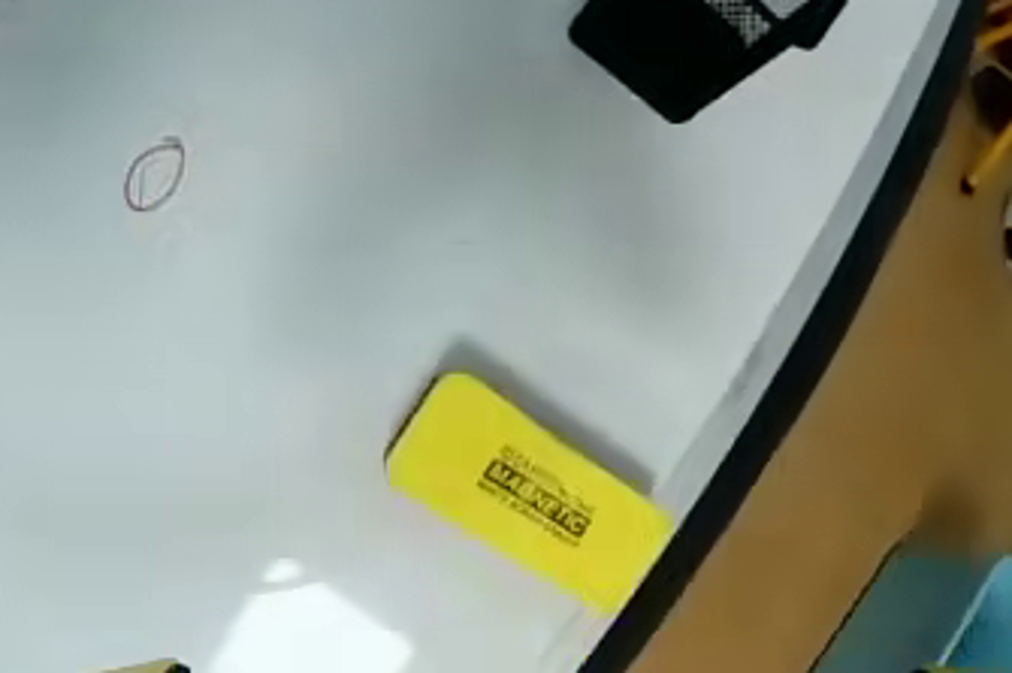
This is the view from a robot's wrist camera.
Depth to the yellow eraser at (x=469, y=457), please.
roughly 22.9 centimeters
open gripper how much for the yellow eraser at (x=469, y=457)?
roughly 4.7 centimeters
